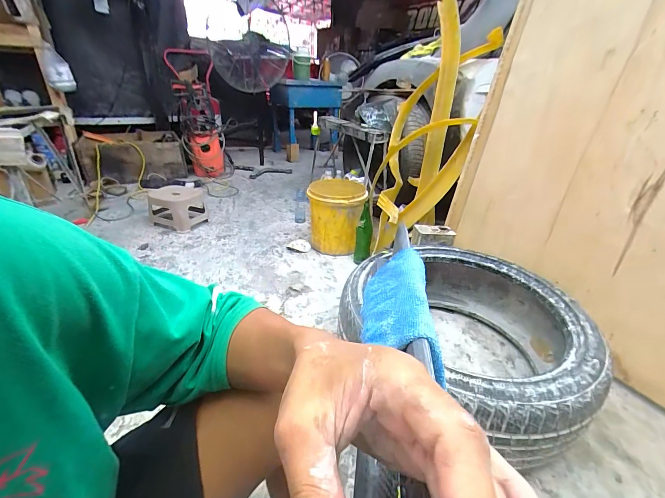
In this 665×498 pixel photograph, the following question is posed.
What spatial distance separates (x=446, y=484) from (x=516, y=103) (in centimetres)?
131.5

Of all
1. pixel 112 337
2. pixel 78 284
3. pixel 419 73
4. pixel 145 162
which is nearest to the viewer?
pixel 78 284

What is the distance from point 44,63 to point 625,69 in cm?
266.4

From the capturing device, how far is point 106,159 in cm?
220.5

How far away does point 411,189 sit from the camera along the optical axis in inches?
62.81

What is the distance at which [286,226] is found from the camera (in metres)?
1.796

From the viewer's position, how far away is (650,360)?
86.5cm

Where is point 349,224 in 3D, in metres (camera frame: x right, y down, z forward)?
(0.078, -0.109, 1.447)

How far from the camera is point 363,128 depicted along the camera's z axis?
168.2cm

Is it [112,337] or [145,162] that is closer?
[112,337]

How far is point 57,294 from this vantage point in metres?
0.206

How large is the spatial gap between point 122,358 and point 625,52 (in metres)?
1.314

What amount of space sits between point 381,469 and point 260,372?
12.6 centimetres

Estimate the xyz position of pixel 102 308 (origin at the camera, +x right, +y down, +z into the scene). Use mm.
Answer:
(-168, 43, 234)

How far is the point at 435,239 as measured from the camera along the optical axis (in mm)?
1278

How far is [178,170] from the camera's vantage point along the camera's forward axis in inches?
89.33

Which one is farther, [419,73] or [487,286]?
[419,73]

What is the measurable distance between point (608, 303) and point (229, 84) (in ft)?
7.679

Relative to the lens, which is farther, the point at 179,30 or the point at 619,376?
the point at 179,30

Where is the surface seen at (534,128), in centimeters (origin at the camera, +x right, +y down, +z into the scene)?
(70.5, -42.2, 111.7)

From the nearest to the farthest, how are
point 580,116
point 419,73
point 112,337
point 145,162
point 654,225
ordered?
point 112,337, point 654,225, point 580,116, point 419,73, point 145,162

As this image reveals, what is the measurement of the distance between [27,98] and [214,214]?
1353 mm

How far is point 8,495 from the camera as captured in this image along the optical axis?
21.1 cm
